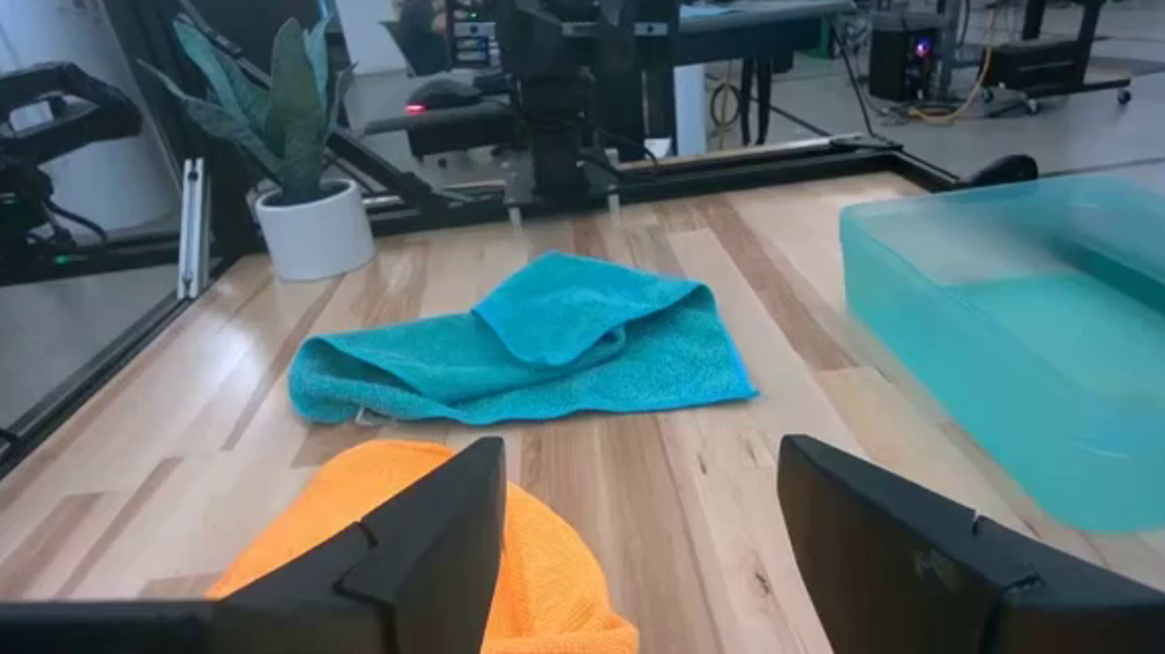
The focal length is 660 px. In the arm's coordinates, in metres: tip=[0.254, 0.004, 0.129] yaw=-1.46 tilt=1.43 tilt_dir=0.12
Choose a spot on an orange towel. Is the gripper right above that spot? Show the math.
Orange towel: pixel (561, 648)
Spot straight below the gripper: below the image
Gap right in the image ≈ -0.025 m
Gap up in the image ≈ 0.052 m
Image right, in the arm's axes = (cos(yaw), sin(yaw)) = (cos(-1.46), sin(-1.46)) = (0.111, -0.994)
Image up, in the arm's axes = (-sin(yaw), cos(yaw)) = (0.994, 0.111)
Move = gap right × image right + gap up × image up = -0.025 × (0.111, -0.994) + 0.052 × (0.994, 0.111) = (0.049, 0.031) m
Goal = tip + move = (0.254, 0.004) + (0.049, 0.031) = (0.303, 0.035) m
Distance to move = √(0.049² + 0.031²) = 0.058 m
Lined up (within 0.02 m)? 0.058 ≥ 0.02, so no
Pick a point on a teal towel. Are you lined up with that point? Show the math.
Teal towel: pixel (597, 335)
Spot straight below the gripper: below the image
Gap right in the image ≈ -0.008 m
Gap up in the image ≈ 0.288 m
Image right, in the arm's axes = (cos(yaw), sin(yaw)) = (cos(-1.46), sin(-1.46)) = (0.111, -0.994)
Image up, in the arm's axes = (-sin(yaw), cos(yaw)) = (0.994, 0.111)
Move = gap right × image right + gap up × image up = -0.008 × (0.111, -0.994) + 0.288 × (0.994, 0.111) = (0.285, 0.040) m
Goal = tip + move = (0.254, 0.004) + (0.285, 0.040) = (0.539, 0.044) m
Distance to move = √(0.285² + 0.040²) = 0.288 m
Lined up (within 0.02 m)? 0.288 ≥ 0.02, so no
